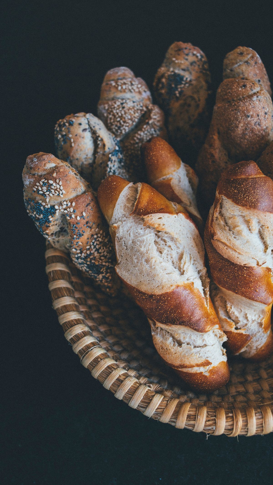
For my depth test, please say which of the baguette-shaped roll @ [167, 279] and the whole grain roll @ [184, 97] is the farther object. the whole grain roll
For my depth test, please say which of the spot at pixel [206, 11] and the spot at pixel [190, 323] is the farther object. the spot at pixel [206, 11]
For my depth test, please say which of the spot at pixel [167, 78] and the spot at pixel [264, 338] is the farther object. the spot at pixel [167, 78]
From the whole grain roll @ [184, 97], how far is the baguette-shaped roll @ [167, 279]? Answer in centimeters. 19.3 cm
